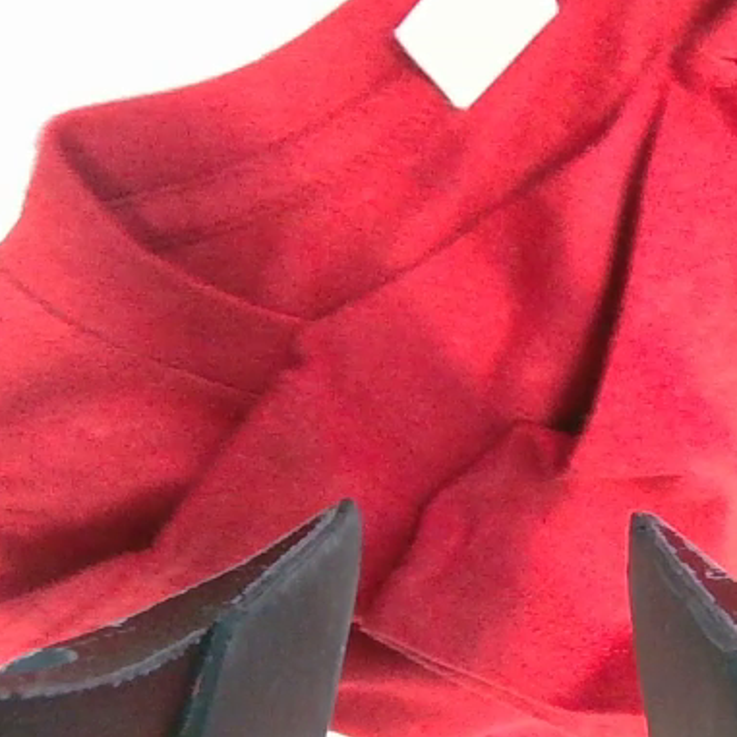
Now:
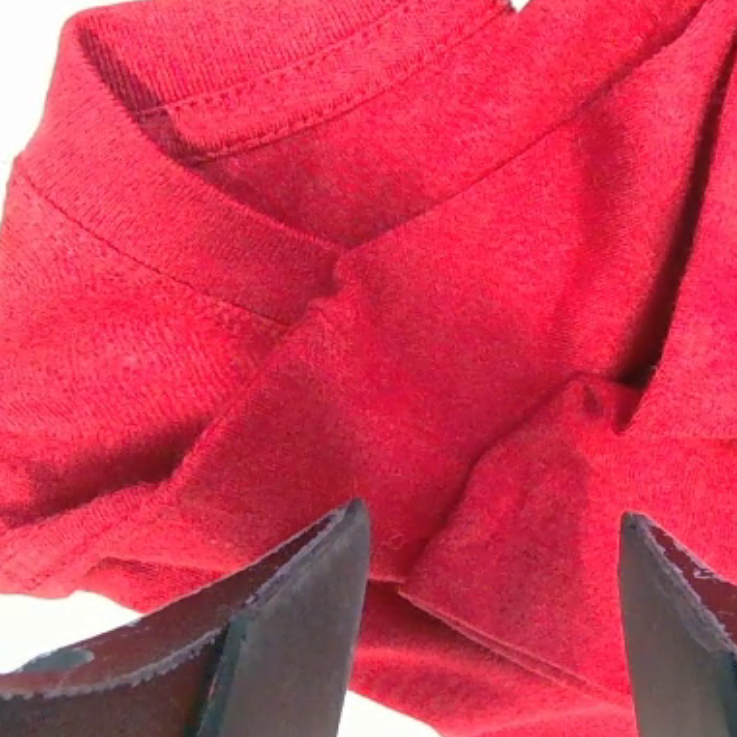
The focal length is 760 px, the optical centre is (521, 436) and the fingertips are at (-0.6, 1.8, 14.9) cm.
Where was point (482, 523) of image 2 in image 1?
[434, 560]
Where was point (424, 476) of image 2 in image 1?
[380, 522]
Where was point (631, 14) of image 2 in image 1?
[561, 111]
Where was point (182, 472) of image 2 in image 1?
[164, 539]
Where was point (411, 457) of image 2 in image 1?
[368, 506]
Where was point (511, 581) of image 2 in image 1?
[461, 611]
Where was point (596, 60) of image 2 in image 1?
[532, 150]
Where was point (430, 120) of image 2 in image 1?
[383, 206]
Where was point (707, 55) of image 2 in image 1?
[626, 145]
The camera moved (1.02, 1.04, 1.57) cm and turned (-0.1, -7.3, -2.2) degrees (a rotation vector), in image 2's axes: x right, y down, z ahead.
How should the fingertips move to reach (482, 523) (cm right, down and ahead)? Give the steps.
In image 1: (434, 560)
Lens distortion: small
Corrected for the turn = (434, 560) rotated by (0.1, 7.3, 2.2) degrees = (527, 556)
Parallax in x = 527 − 482 = 45 px
Pixels from centre = 527 − 521 = 6 px
Depth = (focal length × move right − pixels from centre × move ahead) / parallax = (760 × 1.02 − 6 × 1.57) / 45 = (775.2 − 9.42) / 45 = 765.78 / 45 = 17.0 cm
Right of the camera = (x − centre x) × depth / focal length = (482 − 521) × 17.0 / 760 = -0.9 cm
Down from the camera = (y − centre y) × depth / focal length = (523 − 436) × 17.0 / 760 = 1.9 cm
From the fingertips = (right, down, depth) − fingertips = (-0.9, 1.9, 17.0) − (-0.6, 1.8, 14.9) = (-0.3, 0.1, 2.1) cm
If I closed now, would that point be between the fingertips? maybe
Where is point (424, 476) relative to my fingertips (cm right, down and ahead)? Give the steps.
In image 1: (380, 522)
Lens distortion: small
Corrected for the turn = (380, 522) rotated by (0.1, 7.3, 2.2) degrees = (475, 516)
Parallax in x = 475 − 424 = 51 px
Pixels from centre = 475 − 521 = -46 px
Depth = (focal length × move right − pixels from centre × move ahead) / parallax = (760 × 1.02 − (-46) × 1.57) / 51 = (775.2 − (-72.22)) / 51 = 847.42 / 51 = 16.6 cm
Right of the camera = (x − centre x) × depth / focal length = (424 − 521) × 16.6 / 760 = -2.1 cm
Down from the camera = (y − centre y) × depth / focal length = (476 − 436) × 16.6 / 760 = 0.9 cm
From the fingertips = (right, down, depth) − fingertips = (-2.1, 0.9, 16.6) − (-0.6, 1.8, 14.9) = (-1.5, -0.9, 1.7) cm
If I closed now, would that point be between the fingertips? no
